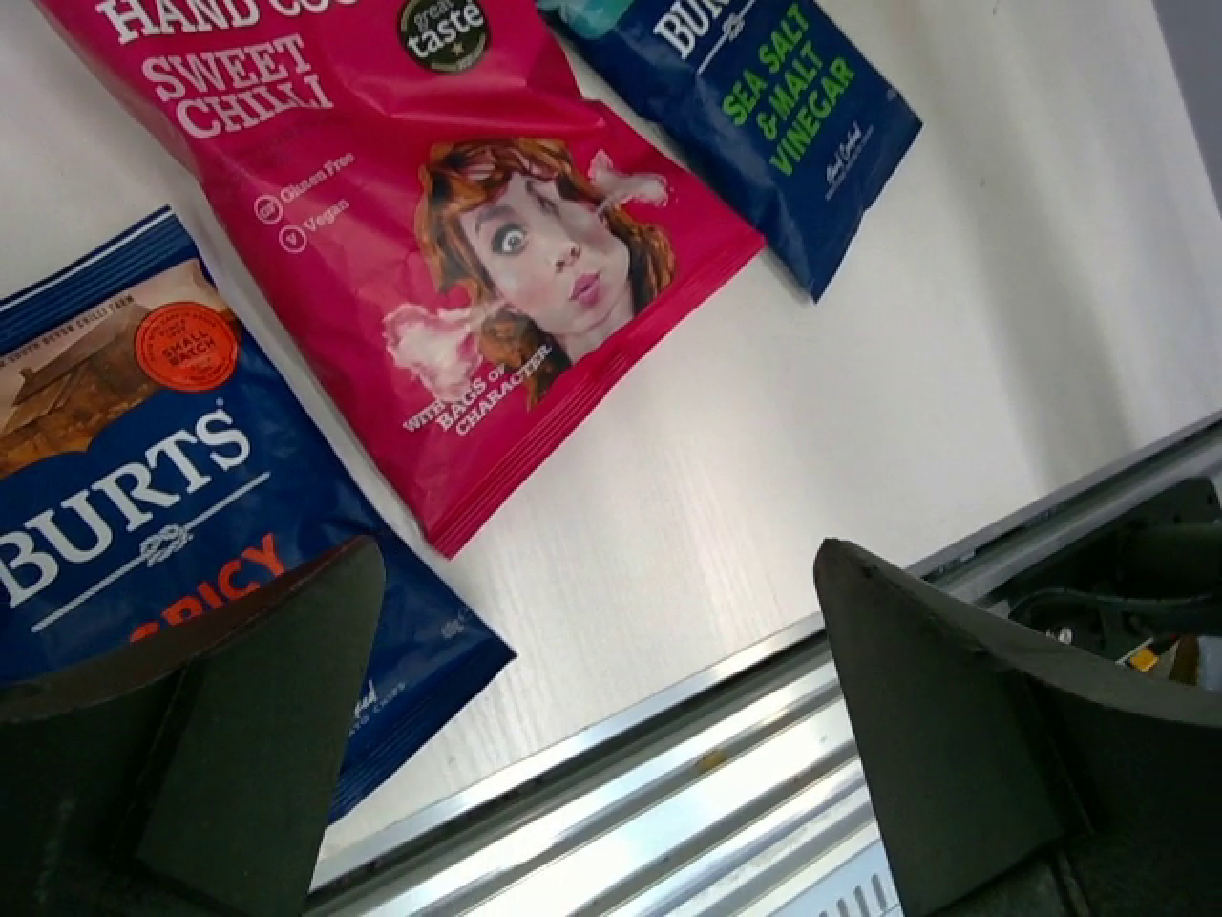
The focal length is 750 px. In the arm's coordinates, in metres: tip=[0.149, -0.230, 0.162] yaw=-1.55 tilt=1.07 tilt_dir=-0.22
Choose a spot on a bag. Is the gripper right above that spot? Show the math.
Bag: at (468, 243)
Where the gripper would land: (448, 569)
Offset right in the picture ≈ -0.009 m, ignoring height (the point only appears right of the landing spot because of the viewpoint)
Offset up in the picture ≈ 0.110 m
Picture right, in the arm's axes = (cos(yaw), sin(yaw)) = (cos(-1.55), sin(-1.55)) = (0.021, -1.000)
Picture up, in the arm's axes = (-sin(yaw), cos(yaw)) = (1.000, 0.021)
Move = offset right × picture right + offset up × picture up = -0.009 × (0.021, -1.000) + 0.110 × (1.000, 0.021) = (0.110, 0.011) m
Goal = tip + move = (0.149, -0.230) + (0.110, 0.011) = (0.259, -0.219) m
Distance to move = √(0.110² + 0.011²) = 0.111 m
Lined up (within 0.02 m)? 0.111 ≥ 0.02, so no
